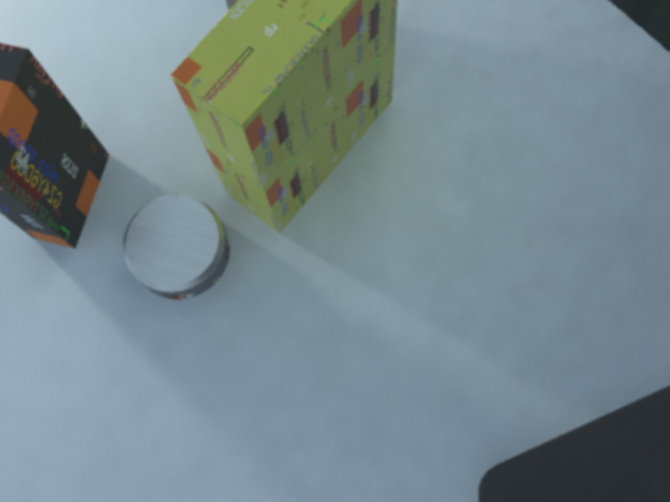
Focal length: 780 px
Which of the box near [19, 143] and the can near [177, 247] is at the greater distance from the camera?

I think the can.

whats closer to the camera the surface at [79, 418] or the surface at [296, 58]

The surface at [296, 58] is closest.

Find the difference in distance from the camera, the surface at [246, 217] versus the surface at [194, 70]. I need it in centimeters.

Just about 18.7 cm.

